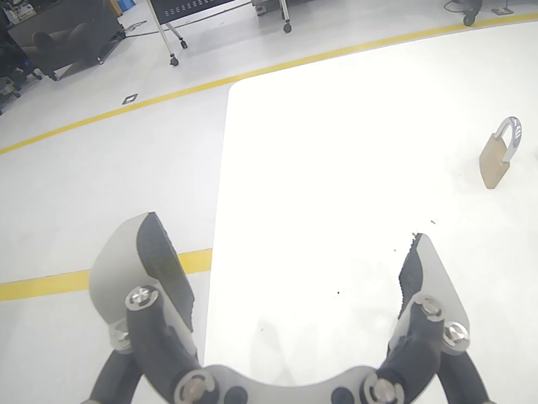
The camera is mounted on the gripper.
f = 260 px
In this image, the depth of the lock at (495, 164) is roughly 9.4 in.
